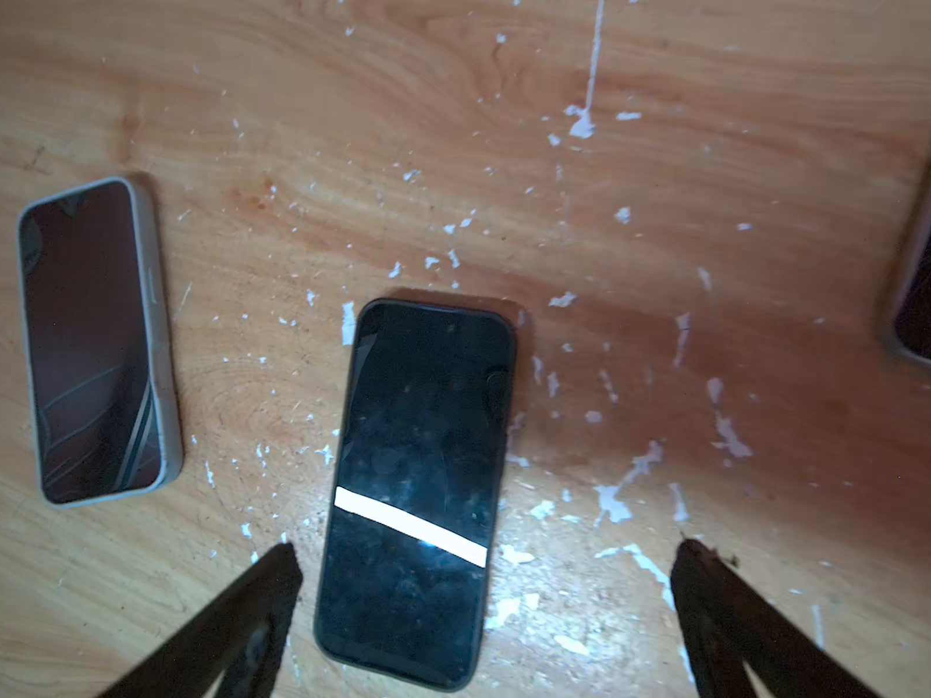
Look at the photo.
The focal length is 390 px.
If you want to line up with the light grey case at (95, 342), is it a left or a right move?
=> Left
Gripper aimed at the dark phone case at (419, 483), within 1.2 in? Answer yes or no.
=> No
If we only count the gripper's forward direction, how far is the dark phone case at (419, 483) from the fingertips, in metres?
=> 0.064 m
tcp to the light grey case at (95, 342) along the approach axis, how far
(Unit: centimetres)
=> 11.7 cm
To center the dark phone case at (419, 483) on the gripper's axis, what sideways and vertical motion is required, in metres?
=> Left by 0.028 m, down by 0.042 m
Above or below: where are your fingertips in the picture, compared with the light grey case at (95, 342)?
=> Below
